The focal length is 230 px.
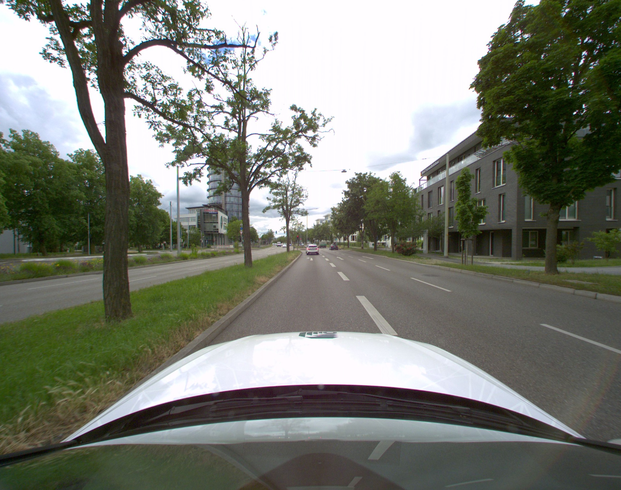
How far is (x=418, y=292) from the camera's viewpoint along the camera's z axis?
7252 millimetres

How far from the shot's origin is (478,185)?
25692 millimetres

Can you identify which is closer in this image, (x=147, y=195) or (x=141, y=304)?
(x=141, y=304)

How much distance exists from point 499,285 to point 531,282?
103 cm

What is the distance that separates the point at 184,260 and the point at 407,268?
24083mm

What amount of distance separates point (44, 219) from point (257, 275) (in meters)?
36.3

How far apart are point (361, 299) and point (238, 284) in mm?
3972

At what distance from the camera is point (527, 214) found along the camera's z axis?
65.9 ft

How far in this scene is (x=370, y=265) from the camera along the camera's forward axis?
16060 millimetres

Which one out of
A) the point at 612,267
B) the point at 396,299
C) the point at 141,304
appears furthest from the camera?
the point at 612,267

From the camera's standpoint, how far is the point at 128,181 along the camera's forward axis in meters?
4.36

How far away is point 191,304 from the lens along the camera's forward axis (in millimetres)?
4701

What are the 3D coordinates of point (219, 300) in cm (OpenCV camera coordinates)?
(-223, 131, 544)

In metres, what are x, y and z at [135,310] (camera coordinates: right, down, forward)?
(-3.64, 1.34, 4.72)

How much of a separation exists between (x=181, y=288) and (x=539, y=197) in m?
13.3

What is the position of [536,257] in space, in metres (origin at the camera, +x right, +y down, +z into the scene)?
(21.88, 1.36, 22.93)

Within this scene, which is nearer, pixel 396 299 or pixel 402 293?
pixel 396 299

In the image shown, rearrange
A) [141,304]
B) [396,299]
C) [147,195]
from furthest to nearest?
1. [147,195]
2. [396,299]
3. [141,304]

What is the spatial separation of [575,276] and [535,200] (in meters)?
3.17

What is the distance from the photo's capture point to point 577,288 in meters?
6.56

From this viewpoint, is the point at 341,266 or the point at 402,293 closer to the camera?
the point at 402,293

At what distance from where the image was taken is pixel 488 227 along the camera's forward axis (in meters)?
23.8

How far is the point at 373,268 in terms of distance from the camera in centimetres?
1473
